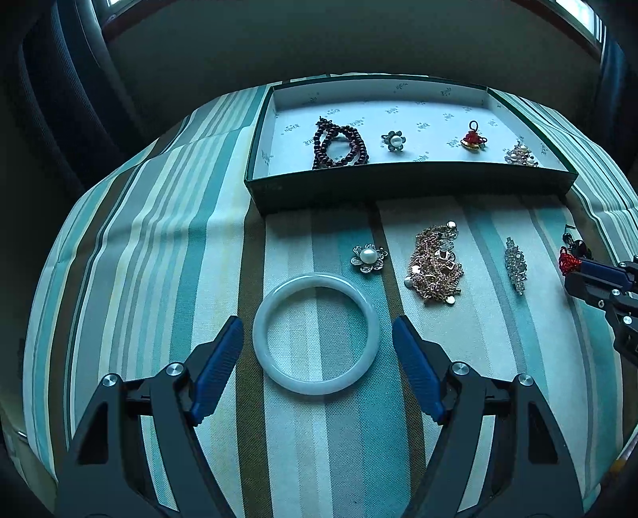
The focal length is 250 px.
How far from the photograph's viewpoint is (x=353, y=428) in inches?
4.01

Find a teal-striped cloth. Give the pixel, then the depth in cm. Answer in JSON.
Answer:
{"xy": [167, 255], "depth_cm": 17.6}

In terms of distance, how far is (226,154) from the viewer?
0.793 ft

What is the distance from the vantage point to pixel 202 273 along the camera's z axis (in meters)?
0.162

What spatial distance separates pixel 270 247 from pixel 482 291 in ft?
0.480

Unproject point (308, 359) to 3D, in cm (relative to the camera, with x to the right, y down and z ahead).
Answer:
(-0.5, 5.5, 12.5)

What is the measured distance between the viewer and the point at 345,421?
0.104 meters

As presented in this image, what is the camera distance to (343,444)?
0.097 m

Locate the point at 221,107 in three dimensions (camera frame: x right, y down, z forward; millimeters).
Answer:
(-185, -287, 376)

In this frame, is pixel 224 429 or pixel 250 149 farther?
pixel 250 149

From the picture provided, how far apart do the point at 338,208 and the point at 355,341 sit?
9.6cm

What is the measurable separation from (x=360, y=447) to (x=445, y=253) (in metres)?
0.126

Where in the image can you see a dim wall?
(319,44)

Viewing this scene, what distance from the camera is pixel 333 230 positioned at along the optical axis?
168mm

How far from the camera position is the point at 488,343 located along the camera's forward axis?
113 mm

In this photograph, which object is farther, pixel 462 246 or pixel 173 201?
pixel 173 201

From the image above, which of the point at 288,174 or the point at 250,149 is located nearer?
the point at 288,174

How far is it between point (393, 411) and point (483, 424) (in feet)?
0.186

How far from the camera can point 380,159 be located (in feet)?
0.664
